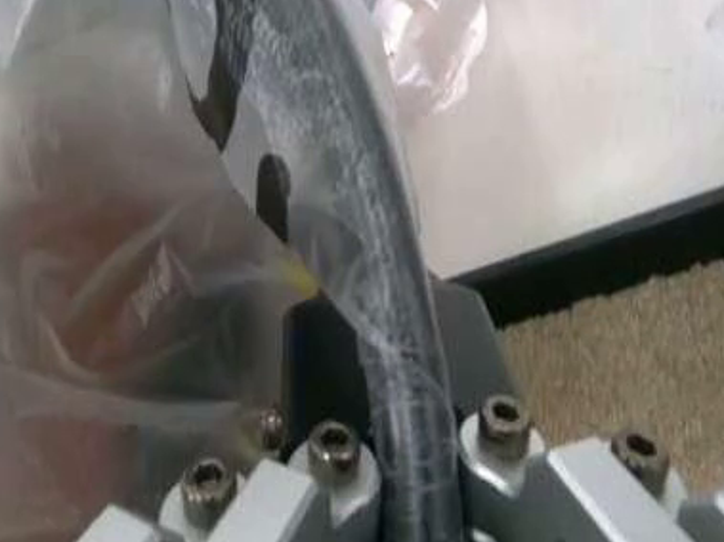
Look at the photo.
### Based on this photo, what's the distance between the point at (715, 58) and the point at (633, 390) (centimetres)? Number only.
17.6

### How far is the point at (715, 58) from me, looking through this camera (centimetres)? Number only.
43.1

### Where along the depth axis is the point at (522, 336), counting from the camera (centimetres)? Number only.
52.6

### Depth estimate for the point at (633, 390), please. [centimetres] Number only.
46.7

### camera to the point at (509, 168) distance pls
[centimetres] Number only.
46.9

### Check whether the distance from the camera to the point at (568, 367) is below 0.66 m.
Yes

